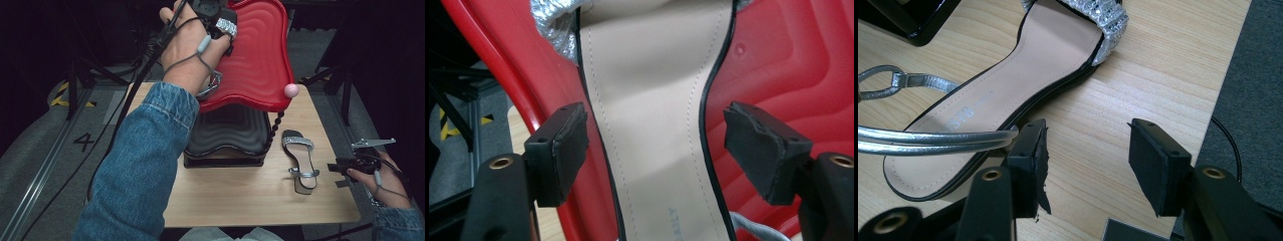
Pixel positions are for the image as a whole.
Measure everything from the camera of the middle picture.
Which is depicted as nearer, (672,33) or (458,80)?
(672,33)

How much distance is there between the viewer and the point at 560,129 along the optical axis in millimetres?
78

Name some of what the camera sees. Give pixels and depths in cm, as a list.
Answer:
- beige insole (649, 100): 11.3 cm

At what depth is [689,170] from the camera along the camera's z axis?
113 mm

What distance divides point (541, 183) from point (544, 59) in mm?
81

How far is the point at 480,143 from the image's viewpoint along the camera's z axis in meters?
1.294

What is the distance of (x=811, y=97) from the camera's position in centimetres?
13.3

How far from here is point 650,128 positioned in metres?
0.112

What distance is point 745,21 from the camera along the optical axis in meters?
0.125

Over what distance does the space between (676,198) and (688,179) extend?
0.038ft

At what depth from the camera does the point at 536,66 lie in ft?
0.414

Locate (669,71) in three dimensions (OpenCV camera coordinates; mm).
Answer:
(14, -25, 111)

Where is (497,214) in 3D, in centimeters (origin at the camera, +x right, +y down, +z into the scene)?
(-3.4, 2.2, 5.1)

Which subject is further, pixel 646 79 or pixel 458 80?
pixel 458 80

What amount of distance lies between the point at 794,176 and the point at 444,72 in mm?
1595

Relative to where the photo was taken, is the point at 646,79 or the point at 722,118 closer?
the point at 646,79

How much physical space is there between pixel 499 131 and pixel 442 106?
0.301 metres

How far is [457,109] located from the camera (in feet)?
4.434
